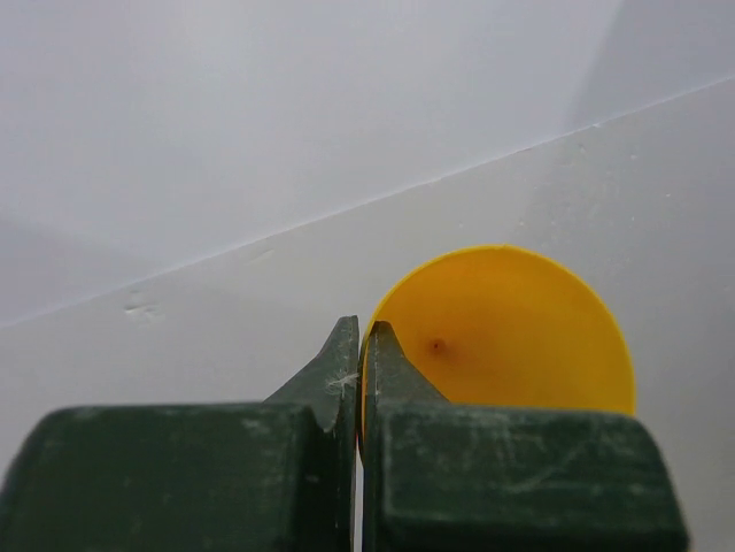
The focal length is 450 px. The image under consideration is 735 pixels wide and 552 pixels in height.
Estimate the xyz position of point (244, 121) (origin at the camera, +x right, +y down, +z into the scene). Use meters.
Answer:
(-0.124, -0.157, 0.449)

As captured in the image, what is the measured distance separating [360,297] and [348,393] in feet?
1.24

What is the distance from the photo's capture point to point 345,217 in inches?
18.31

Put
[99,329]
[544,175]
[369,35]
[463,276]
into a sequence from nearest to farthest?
[463,276] < [99,329] < [369,35] < [544,175]

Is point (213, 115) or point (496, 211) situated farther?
point (496, 211)

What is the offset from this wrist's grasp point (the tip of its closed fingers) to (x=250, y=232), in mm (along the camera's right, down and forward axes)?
(-114, -62, 298)

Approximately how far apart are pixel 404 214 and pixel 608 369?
0.36 meters

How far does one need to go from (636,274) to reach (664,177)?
0.12 m

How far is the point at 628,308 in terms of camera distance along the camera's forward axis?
52.6cm

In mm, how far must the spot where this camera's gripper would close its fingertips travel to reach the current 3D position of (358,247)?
321

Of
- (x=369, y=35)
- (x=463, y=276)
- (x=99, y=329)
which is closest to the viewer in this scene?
(x=463, y=276)

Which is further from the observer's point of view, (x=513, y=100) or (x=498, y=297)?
(x=513, y=100)

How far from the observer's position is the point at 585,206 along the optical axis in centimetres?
51.7

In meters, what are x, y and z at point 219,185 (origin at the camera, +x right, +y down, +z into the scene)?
(-0.146, -0.091, 0.443)

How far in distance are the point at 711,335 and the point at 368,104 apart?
19.67 inches

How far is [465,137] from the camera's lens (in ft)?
1.61

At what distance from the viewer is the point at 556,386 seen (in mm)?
145

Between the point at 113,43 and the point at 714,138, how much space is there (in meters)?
0.69

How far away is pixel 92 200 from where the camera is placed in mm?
420

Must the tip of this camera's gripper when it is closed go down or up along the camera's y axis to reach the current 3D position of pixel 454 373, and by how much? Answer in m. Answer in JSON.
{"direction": "down", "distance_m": 0.019}

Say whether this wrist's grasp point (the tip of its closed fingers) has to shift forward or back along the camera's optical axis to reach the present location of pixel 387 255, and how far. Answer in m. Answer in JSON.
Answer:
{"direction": "forward", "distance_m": 0.323}

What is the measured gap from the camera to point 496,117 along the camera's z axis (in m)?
0.50

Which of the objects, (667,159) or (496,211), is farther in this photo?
(667,159)

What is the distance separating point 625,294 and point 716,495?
27.7 cm

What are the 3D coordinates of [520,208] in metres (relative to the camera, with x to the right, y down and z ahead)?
(0.171, -0.077, 0.502)

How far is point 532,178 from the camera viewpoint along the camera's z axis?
50.5cm

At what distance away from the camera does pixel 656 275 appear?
534mm
